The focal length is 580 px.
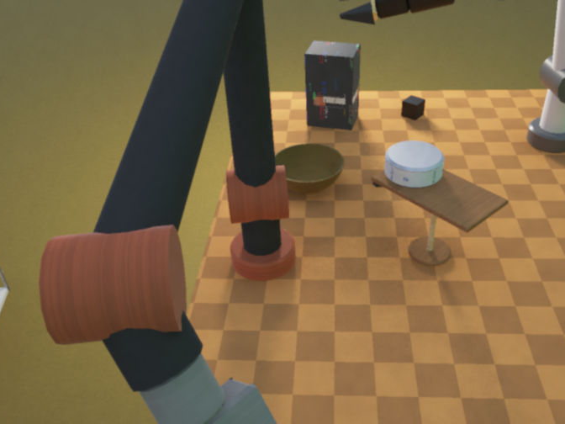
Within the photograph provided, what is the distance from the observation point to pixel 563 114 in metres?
1.083

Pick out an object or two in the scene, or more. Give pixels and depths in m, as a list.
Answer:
- box [332, 84]: 1.177 m
- can [414, 164]: 0.816 m
- bowl [310, 166]: 1.101 m
- cube [413, 107]: 1.235 m

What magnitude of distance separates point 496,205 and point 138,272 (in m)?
0.565

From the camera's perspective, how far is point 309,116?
4.058ft

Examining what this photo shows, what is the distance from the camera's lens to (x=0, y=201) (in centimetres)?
226.6

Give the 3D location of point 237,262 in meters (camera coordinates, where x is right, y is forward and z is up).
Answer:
(-0.067, 0.866, -0.075)

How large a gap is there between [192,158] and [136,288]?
13.7 centimetres

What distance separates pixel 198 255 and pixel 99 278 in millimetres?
1580

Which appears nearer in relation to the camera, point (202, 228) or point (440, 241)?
point (440, 241)

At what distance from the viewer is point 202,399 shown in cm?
41.1

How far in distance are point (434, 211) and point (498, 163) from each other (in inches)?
15.11

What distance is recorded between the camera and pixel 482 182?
1048 millimetres

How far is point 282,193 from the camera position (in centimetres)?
79.7

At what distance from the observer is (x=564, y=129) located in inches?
43.45

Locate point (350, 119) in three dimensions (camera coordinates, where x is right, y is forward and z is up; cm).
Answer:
(14.2, 121.2, 19.4)

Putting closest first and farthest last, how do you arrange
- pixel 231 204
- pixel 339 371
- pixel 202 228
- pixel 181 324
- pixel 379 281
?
pixel 181 324 → pixel 339 371 → pixel 231 204 → pixel 379 281 → pixel 202 228

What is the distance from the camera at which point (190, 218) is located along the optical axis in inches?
83.27

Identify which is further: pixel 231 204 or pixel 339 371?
pixel 231 204
